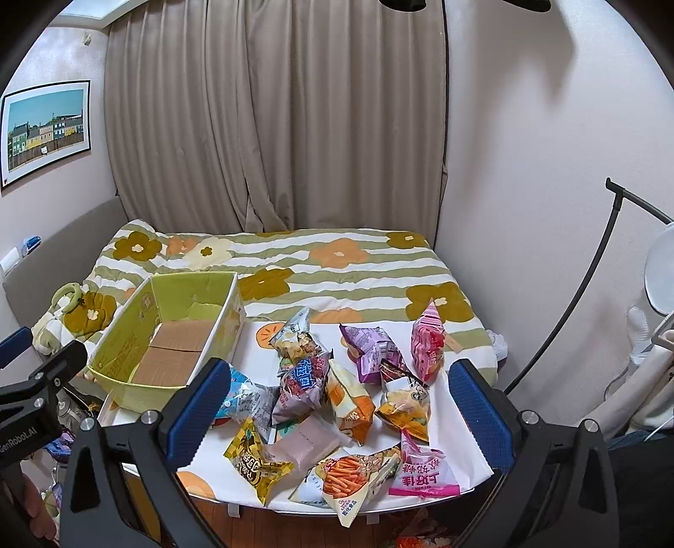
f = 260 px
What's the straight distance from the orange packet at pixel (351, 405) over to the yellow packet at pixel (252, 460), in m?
0.156 m

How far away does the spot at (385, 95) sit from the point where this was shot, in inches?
The camera is 44.3 in from the spot at (385, 95).

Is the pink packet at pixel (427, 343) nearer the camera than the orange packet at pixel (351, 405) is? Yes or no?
no

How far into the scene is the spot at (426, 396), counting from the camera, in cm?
About 36.5 cm.

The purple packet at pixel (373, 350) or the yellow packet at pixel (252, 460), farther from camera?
The purple packet, it's more distant.

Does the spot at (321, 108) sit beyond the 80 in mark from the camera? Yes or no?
no

